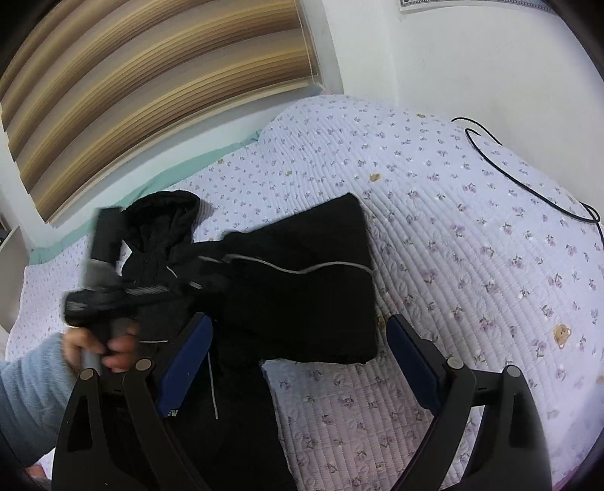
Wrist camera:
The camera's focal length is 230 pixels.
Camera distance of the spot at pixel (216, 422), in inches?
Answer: 8.9 in
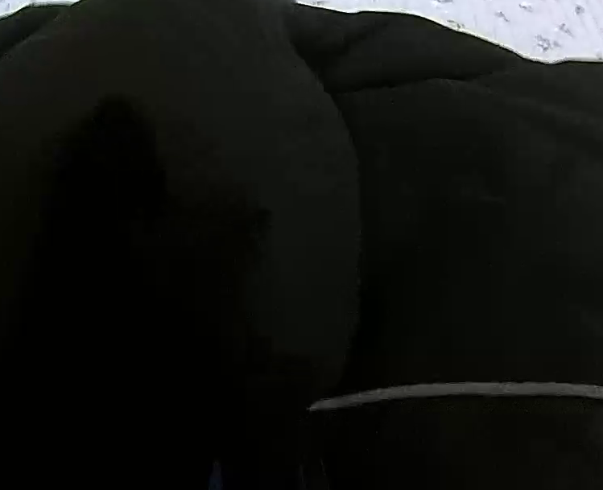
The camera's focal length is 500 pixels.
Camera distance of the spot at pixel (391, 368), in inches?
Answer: 5.1 in
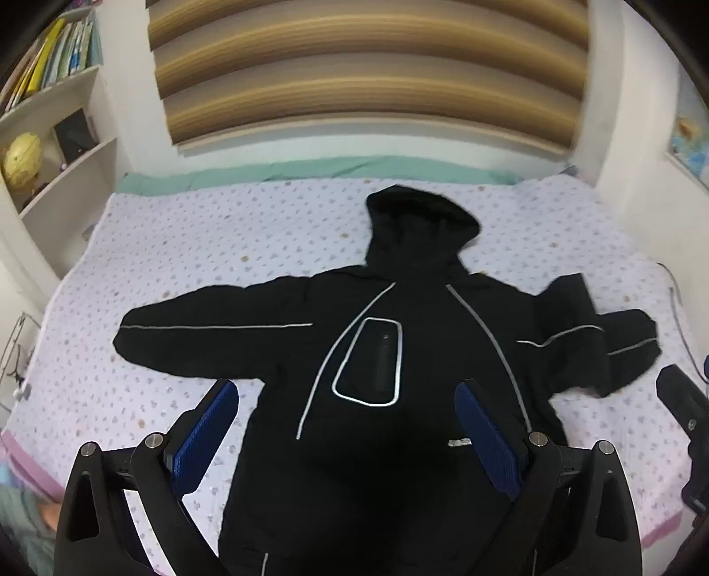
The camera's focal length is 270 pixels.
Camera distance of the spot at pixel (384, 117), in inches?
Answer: 24.6 in
